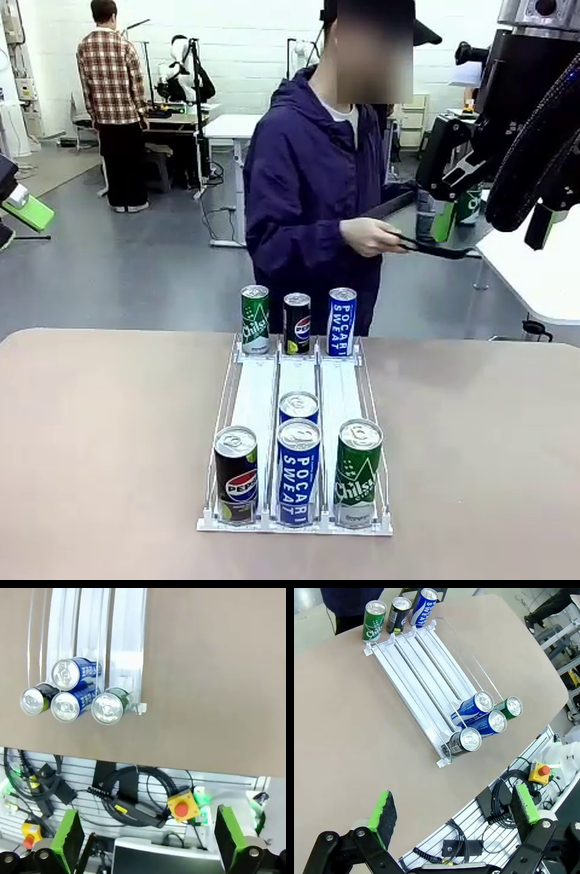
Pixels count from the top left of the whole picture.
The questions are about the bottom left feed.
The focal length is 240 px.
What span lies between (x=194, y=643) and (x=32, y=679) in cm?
37.5

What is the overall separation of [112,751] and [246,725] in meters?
0.307

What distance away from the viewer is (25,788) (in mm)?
778

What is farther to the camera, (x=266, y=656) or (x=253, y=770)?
(x=253, y=770)

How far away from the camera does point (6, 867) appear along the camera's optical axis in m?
0.076

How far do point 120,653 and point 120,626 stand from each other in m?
0.056

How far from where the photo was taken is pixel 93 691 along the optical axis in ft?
1.532

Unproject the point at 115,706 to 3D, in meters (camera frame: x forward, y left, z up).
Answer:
(0.381, 0.042, 0.039)

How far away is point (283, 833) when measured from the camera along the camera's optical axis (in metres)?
1.605

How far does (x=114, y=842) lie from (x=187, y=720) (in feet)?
1.599

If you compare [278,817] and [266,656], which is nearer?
[266,656]

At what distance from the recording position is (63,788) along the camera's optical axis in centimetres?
77.2

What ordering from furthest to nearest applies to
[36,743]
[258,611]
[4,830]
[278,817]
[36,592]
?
[278,817]
[4,830]
[36,743]
[36,592]
[258,611]

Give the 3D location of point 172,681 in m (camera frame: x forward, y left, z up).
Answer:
(0.498, -0.060, 0.102)

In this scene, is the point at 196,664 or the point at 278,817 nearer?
the point at 196,664

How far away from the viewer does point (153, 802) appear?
0.749 m

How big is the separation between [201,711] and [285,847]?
73.03 inches

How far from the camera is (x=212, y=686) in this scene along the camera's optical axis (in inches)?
19.31

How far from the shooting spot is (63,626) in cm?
48.3

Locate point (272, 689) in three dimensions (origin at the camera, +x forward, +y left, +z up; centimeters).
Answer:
(47.5, -27.8, 9.1)

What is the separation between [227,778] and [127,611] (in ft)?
1.768

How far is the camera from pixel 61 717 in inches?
15.62

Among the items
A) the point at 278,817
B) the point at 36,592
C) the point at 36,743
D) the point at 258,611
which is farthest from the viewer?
the point at 278,817
